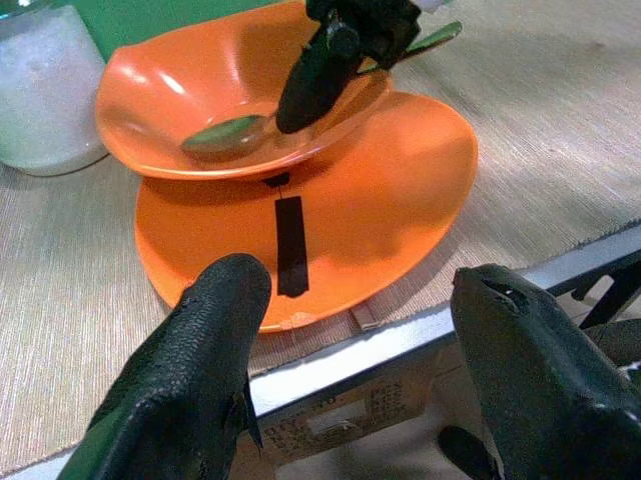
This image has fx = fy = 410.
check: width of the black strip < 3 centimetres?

Yep.

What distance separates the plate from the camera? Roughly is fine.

Around 25 centimetres.

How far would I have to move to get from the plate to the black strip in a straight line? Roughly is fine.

Around 7 centimetres.

